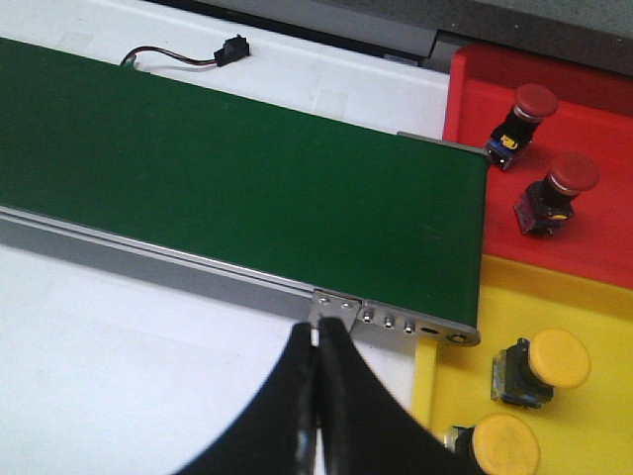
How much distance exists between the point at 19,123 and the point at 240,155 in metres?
0.167

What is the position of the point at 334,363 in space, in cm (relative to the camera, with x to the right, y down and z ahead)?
(0.4, 2.5, 9.1)

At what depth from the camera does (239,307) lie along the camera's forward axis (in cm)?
38.6

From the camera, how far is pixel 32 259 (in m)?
0.390

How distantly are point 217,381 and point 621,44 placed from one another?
47.0cm

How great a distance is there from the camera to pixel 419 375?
342 mm

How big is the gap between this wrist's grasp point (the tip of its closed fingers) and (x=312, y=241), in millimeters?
227

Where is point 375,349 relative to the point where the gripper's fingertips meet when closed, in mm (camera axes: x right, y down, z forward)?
(45, 64, 261)

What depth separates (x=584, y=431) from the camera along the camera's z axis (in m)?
0.357

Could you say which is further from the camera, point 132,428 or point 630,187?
point 630,187

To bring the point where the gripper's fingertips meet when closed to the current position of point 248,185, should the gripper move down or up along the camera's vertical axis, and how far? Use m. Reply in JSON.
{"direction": "up", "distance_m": 0.062}

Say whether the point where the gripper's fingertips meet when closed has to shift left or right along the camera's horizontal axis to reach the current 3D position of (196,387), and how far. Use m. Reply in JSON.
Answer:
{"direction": "left", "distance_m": 0.087}

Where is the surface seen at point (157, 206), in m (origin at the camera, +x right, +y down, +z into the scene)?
(-0.110, -0.014, 0.345)

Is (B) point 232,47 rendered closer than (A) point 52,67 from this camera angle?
No

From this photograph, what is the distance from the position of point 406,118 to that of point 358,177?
0.524ft

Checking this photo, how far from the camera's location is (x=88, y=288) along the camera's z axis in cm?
38.2

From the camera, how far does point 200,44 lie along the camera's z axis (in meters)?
0.535

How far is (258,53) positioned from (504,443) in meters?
0.436

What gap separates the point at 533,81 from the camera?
522 mm

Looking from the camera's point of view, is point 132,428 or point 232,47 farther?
point 232,47

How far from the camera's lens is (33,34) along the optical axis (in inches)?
20.43

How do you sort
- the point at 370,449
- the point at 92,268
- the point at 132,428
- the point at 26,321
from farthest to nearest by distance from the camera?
the point at 92,268, the point at 26,321, the point at 132,428, the point at 370,449

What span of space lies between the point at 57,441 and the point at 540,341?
0.321 meters

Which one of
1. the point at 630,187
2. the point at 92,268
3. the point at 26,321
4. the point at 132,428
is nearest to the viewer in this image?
the point at 132,428

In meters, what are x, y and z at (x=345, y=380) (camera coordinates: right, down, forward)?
(0.006, 0.027, 0.084)

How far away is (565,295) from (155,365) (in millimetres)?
326

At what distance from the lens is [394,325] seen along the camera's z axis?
1.077 feet
